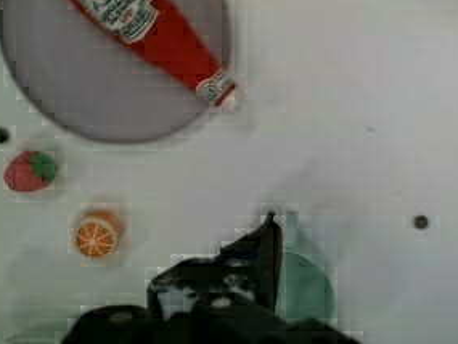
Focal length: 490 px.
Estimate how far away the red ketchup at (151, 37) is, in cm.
47.3
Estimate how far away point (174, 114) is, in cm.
51.9
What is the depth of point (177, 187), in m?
0.536
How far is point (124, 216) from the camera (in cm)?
53.4
